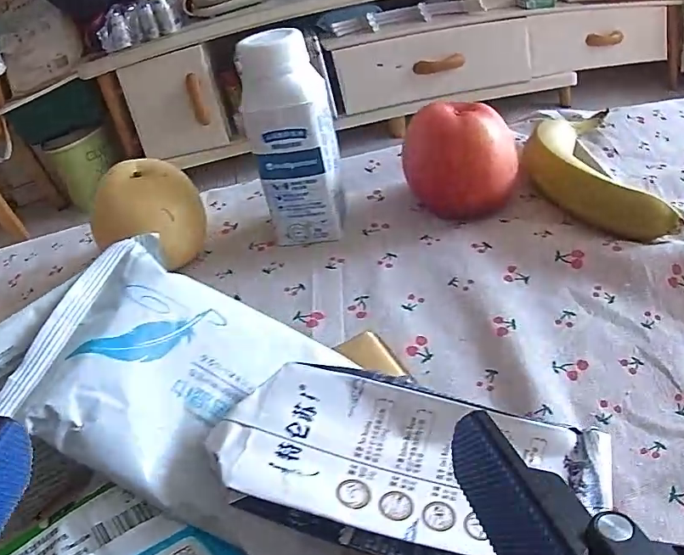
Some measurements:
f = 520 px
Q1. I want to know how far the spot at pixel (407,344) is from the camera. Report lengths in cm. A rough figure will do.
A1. 26 centimeters.

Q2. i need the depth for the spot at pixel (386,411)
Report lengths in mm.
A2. 176 millimeters.

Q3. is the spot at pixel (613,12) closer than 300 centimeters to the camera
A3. Yes.

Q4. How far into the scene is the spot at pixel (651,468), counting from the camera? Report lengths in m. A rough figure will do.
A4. 0.18 meters.

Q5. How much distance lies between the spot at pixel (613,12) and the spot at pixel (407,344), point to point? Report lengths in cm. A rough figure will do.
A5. 148 centimeters.

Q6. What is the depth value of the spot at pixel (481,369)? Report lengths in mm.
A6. 242 millimeters.

